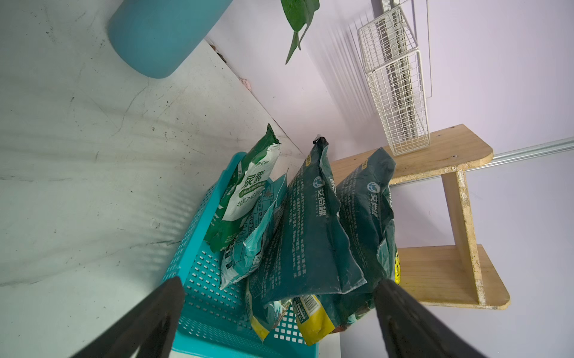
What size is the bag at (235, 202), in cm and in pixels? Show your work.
Physical span ≈ 20.2 cm
Endpoints: (210, 248), (274, 134)
Span in pixels = √((274 − 210)² + (248 − 134)²) = 131 px
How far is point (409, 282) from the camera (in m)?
0.633
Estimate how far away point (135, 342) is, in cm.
6.5
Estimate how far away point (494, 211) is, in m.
0.705
